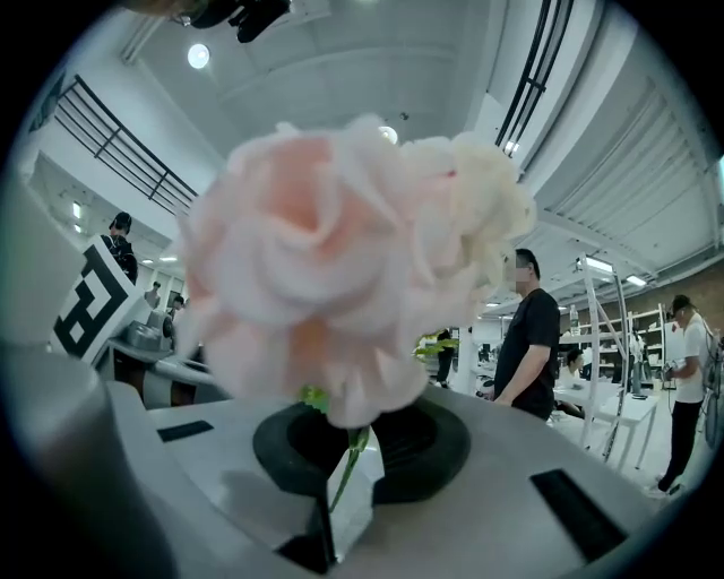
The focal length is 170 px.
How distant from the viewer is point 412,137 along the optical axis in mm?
3451
